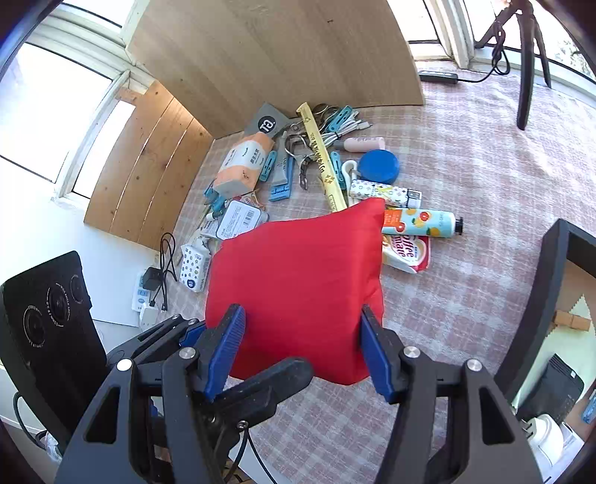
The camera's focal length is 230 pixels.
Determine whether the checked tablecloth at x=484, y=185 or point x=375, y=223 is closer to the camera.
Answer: Point x=375, y=223
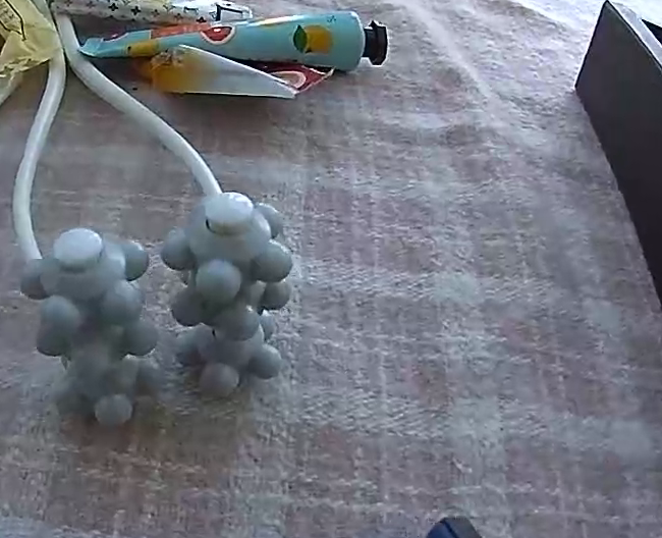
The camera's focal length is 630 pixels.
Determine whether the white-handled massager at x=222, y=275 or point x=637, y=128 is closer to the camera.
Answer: The white-handled massager at x=222, y=275
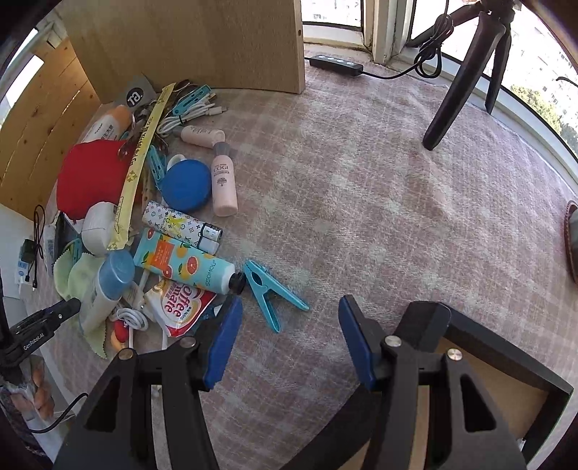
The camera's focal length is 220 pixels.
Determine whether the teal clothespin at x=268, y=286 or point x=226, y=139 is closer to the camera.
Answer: The teal clothespin at x=268, y=286
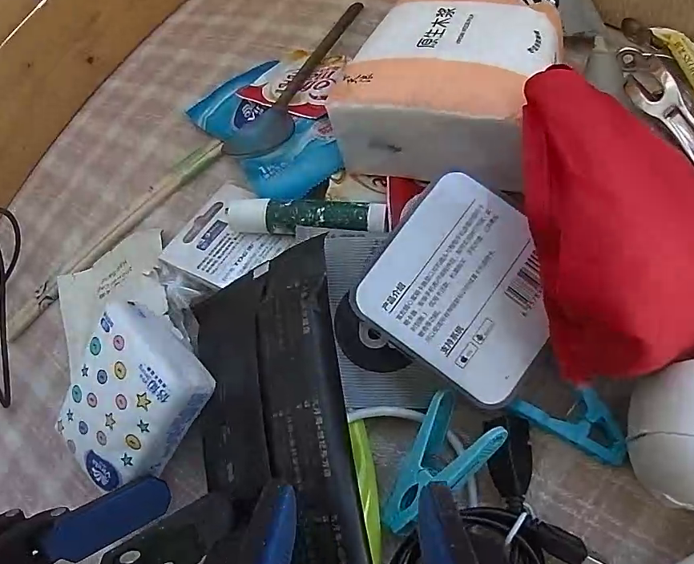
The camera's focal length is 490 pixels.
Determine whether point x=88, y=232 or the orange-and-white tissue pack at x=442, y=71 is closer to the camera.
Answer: The orange-and-white tissue pack at x=442, y=71
